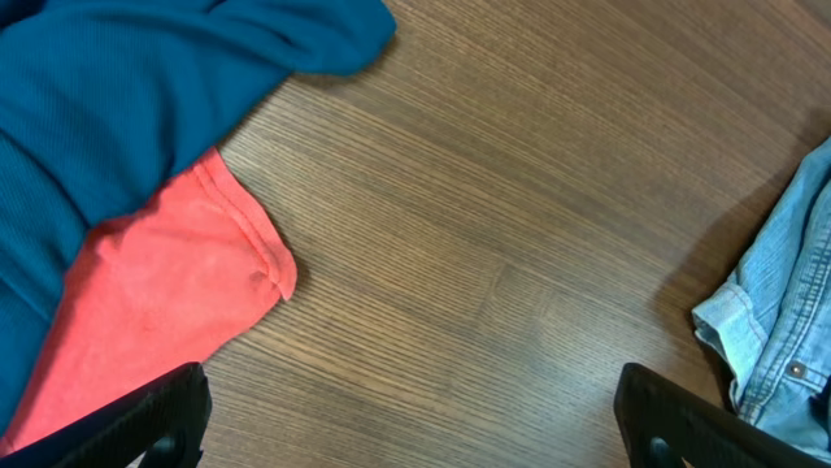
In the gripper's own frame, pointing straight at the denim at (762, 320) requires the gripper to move down.
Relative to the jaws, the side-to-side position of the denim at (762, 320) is 9.1 inches to the right.
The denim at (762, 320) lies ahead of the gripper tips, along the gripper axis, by 6.0 inches.
